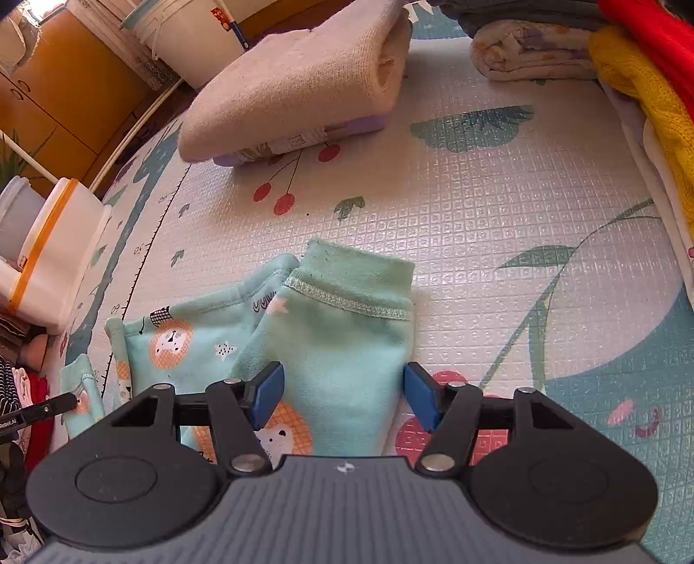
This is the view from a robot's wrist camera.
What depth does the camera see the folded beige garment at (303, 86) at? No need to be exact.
Roughly 204 millimeters.

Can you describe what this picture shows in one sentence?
A black and grey gripper with two blue-tipped fingers is over a mint-green children's garment on a patterned play mat, with folded clothes and fabrics around it.

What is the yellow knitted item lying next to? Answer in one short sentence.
It is next to a bright red piece of fabric.

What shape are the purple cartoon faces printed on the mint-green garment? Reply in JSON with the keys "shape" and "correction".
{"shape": "round", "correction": "The cartoon faces are orange and white, not purple."}

